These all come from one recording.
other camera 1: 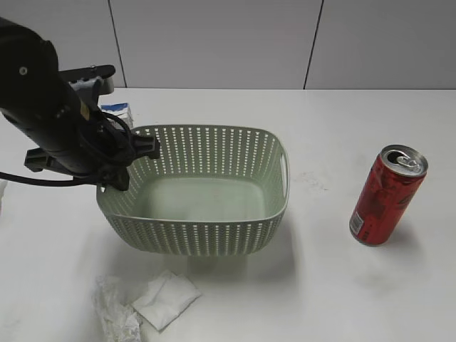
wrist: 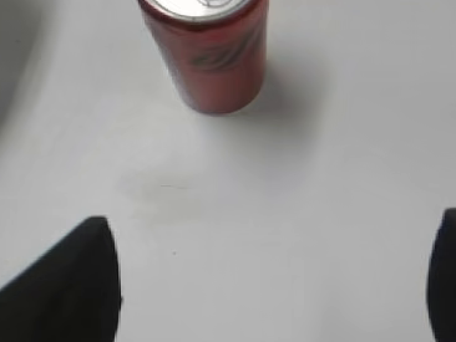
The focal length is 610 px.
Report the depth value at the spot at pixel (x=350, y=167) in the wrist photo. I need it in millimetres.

354 millimetres

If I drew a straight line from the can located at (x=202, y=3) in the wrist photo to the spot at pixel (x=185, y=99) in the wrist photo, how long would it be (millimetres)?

124 millimetres

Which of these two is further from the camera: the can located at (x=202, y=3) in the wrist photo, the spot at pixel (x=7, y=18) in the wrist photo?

The spot at pixel (x=7, y=18) in the wrist photo

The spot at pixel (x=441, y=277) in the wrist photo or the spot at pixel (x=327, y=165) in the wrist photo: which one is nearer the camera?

The spot at pixel (x=441, y=277) in the wrist photo

